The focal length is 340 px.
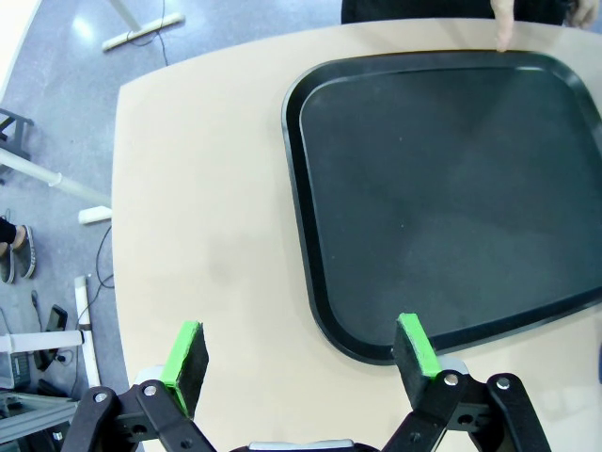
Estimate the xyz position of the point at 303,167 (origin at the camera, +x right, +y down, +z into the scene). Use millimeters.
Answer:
(3, -55, 283)

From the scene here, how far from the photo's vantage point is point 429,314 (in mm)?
253

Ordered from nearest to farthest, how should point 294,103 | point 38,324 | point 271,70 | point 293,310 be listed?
1. point 293,310
2. point 294,103
3. point 271,70
4. point 38,324

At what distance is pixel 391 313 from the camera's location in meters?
0.257

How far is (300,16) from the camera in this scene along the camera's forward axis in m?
1.331

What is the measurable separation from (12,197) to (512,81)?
2.155m

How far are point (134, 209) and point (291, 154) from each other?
160mm

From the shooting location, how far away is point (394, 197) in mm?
273

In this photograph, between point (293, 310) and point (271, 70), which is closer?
point (293, 310)

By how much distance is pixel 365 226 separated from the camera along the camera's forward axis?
0.271 metres

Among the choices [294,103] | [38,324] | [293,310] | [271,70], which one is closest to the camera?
[293,310]

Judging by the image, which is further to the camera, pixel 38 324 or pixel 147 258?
pixel 38 324

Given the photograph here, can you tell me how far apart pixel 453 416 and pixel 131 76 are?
1.790m

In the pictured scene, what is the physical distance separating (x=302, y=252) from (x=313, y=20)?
1432 mm

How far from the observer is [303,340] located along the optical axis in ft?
0.871

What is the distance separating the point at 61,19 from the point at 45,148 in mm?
1166

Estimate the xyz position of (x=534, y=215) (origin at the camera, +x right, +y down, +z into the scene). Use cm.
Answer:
(21.1, -1.6, 25.5)

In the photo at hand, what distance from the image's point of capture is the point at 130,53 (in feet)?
4.740

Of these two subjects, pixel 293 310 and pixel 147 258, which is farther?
pixel 147 258

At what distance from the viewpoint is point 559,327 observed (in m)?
0.238

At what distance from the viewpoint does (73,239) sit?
130.3cm

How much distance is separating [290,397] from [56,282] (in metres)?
1.517

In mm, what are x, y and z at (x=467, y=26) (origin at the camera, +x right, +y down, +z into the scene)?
(188, -231, 301)
